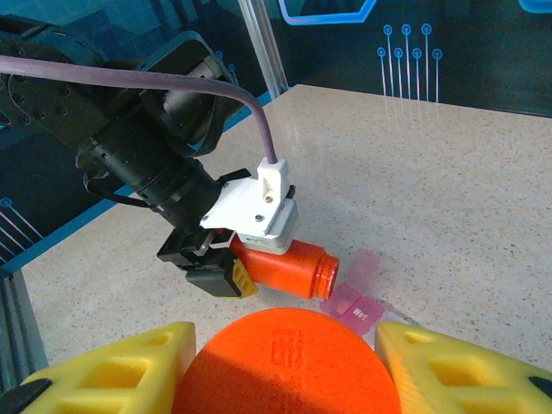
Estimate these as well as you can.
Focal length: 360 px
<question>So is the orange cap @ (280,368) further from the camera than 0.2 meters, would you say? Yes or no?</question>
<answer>No</answer>
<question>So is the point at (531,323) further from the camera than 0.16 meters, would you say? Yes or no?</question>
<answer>Yes</answer>
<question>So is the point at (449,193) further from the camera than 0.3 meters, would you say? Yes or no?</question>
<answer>Yes</answer>
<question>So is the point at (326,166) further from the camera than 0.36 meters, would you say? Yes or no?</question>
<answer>Yes</answer>
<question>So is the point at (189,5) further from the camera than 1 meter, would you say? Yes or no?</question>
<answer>No</answer>
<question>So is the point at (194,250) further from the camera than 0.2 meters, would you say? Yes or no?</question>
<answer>Yes</answer>
